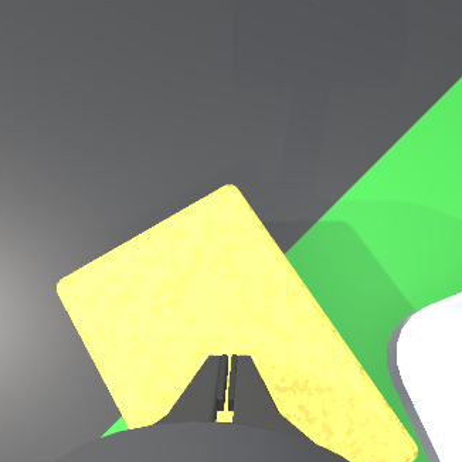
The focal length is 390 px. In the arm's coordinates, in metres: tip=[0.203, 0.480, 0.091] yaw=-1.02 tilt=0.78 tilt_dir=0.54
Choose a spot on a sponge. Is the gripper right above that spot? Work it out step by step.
Sponge: at (227, 308)
Where the gripper would land if lowered straight down: (231, 361)
Gap right in the image ≈ -0.001 m
Gap up in the image ≈ 0.017 m
Image right, in the arm's axes = (cos(yaw), sin(yaw)) = (cos(-1.02), sin(-1.02)) = (0.523, -0.852)
Image up, in the arm's axes = (-sin(yaw), cos(yaw)) = (0.852, 0.523)
Move = gap right * image right + gap up * image up = -0.001 * (0.523, -0.852) + 0.017 * (0.852, 0.523) = (0.014, 0.010) m
Target = tip + move = (0.203, 0.480) + (0.014, 0.010) = (0.217, 0.490) m
Length of the move = sqrt(0.014^2 + 0.010^2) = 0.017 m
Lined up (within 0.02 m)? 0.017 < 0.02, so yes
